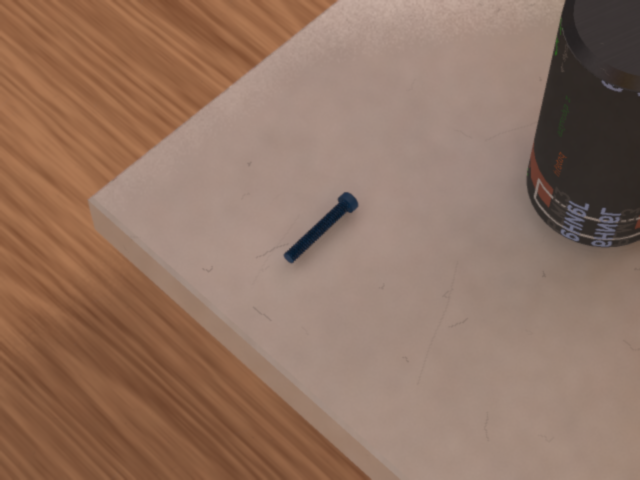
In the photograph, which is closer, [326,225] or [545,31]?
[326,225]

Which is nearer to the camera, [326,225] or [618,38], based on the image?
[618,38]

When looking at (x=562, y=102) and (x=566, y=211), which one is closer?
(x=562, y=102)

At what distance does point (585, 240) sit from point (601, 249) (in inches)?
0.45

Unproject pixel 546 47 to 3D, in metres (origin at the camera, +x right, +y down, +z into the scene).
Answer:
(0.110, -0.094, 0.717)

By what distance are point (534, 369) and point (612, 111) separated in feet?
0.40

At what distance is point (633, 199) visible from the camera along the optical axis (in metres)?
0.62

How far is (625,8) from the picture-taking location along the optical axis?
573mm

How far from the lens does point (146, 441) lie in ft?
4.26

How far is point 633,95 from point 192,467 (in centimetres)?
80.3

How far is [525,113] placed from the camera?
0.70 meters

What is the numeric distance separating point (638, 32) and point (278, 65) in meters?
0.20

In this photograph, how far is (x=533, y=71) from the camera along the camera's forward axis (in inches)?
27.95

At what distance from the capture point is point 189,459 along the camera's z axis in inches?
50.80

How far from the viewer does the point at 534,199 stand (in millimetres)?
660

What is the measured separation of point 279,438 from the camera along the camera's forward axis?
1.30 metres

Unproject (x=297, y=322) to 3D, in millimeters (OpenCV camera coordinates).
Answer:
(-10, 36, 639)
